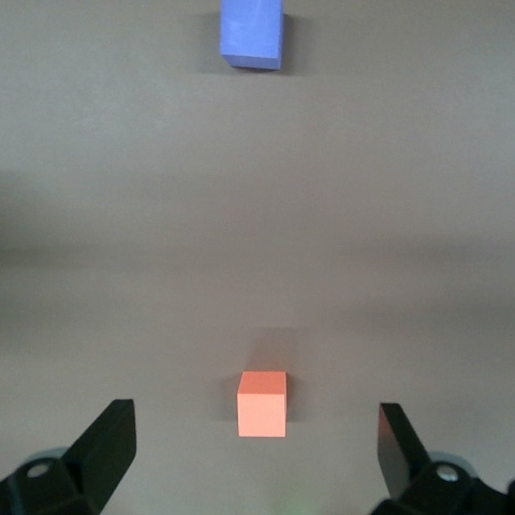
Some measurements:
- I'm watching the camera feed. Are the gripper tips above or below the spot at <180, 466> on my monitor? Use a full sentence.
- The gripper tips appear above the spot at <180, 466> in the photo.
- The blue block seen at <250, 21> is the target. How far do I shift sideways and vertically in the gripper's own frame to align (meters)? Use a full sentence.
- To center the blue block seen at <250, 21> on the tool axis, the gripper moves 0.025 meters left and 0.269 meters up.
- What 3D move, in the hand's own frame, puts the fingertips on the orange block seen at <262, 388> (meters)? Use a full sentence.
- The hand-frame displacement from the fingertips to the orange block seen at <262, 388> is 0.019 meters left, 0.152 meters down and 0.361 meters forward.
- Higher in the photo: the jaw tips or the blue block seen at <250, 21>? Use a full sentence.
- The blue block seen at <250, 21> is higher in the photo.
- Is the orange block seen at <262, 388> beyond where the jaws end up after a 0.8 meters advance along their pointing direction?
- no
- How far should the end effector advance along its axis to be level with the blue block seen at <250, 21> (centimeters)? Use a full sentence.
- Projected onto the approach axis, the distance from the fingertips to the blue block seen at <250, 21> comes to 28.8 centimeters.
